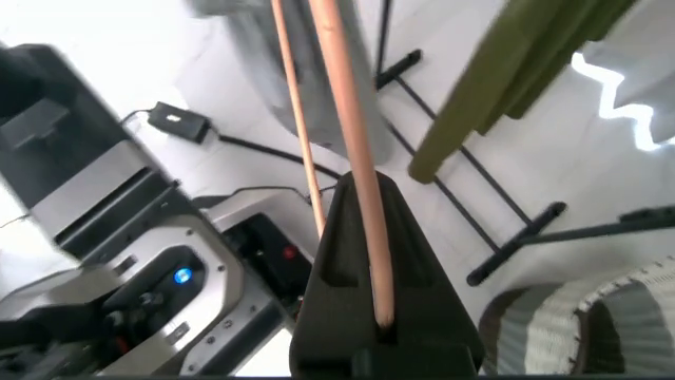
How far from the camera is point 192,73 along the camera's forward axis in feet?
4.230

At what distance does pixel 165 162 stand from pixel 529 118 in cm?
129.6

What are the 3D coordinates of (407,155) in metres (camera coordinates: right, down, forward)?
(0.260, -0.117, 1.186)

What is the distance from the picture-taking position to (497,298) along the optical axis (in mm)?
1042

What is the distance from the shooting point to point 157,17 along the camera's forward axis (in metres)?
1.342

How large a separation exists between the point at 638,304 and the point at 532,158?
52.2 cm

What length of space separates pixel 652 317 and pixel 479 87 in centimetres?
75.3

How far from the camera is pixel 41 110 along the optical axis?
17.20 inches

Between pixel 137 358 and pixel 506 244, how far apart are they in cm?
106.0

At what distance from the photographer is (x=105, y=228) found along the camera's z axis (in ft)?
1.392

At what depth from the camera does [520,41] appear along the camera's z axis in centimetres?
38.7

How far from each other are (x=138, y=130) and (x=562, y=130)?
1.505 meters

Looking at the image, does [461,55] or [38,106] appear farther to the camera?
[461,55]

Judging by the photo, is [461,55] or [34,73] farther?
[461,55]

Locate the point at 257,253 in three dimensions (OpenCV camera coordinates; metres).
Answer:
(-0.207, 0.177, 0.937)

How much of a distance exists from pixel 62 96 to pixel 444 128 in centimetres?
57.3

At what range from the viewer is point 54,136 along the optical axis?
434mm

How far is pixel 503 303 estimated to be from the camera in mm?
954

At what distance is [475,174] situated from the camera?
1.152 m

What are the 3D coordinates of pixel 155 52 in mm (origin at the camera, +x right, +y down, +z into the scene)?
(-686, -530, 1306)
